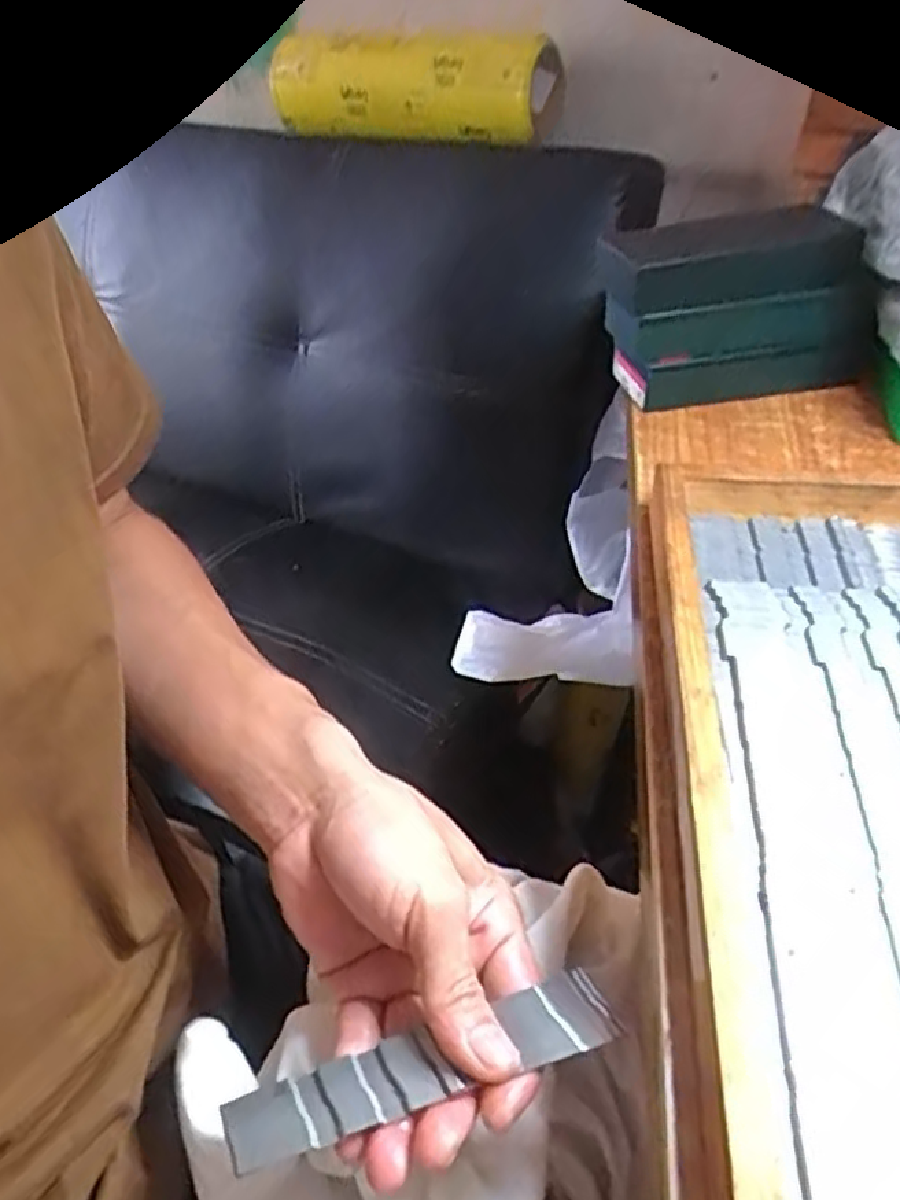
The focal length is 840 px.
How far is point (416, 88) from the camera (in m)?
0.861
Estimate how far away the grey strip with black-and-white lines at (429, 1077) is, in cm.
29.8
